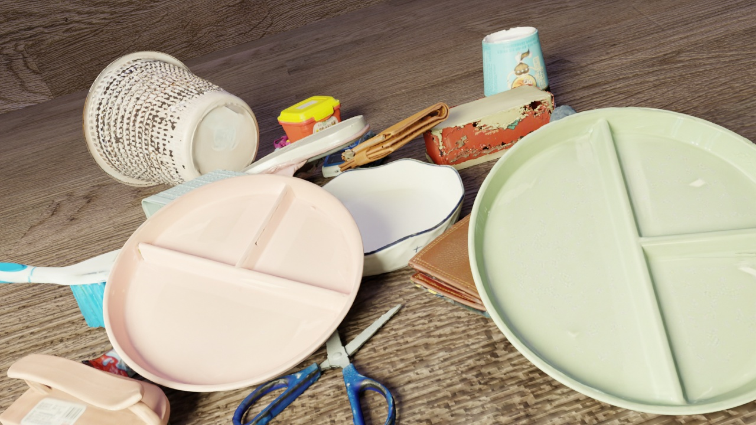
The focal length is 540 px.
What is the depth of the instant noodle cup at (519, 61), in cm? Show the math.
Edges: (515, 27), (515, 88)
True size across the line of sight ≈ 9.0 cm
Size in pixels = 88 - 27 = 61 px
Distance = focal length · true size / size in pixels = 540 · 9.0 / 61 = 79.7 cm
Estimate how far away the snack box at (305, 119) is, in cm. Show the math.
Edges: (283, 128), (340, 103)
True size across the line of sight ≈ 10.3 cm
Size in pixels = √((340 - 283)² + (128 - 103)²) = 62 px
Distance = focal length · true size / size in pixels = 540 · 10.3 / 62 = 89.7 cm
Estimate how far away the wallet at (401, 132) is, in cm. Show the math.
Edges: (339, 169), (448, 107)
True size across the line of sight ≈ 15.9 cm
Size in pixels = √((448 - 339)² + (169 - 107)²) = 125 px
Distance = focal length · true size / size in pixels = 540 · 15.9 / 125 = 68.7 cm
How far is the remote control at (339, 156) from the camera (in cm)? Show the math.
Edges: (322, 165), (371, 136)
True size across the line of sight ≈ 8.7 cm
Size in pixels = √((371 - 322)² + (165 - 136)²) = 57 px
Distance = focal length · true size / size in pixels = 540 · 8.7 / 57 = 82.4 cm
